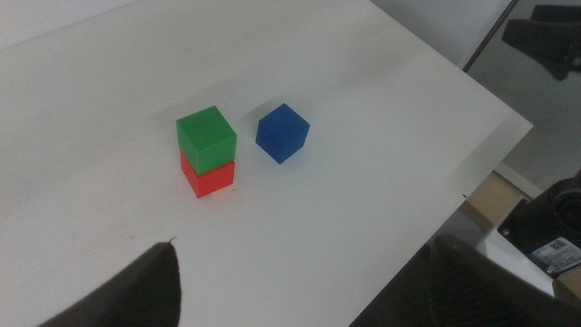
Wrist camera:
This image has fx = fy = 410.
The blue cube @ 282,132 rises 0.05 metres from the work surface.
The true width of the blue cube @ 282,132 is 0.07 metres.
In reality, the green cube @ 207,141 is 0.06 metres wide.
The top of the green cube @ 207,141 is 0.10 metres above the work surface.
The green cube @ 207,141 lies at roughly 0.44 metres from the camera.
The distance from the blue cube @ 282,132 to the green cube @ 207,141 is 0.12 metres.
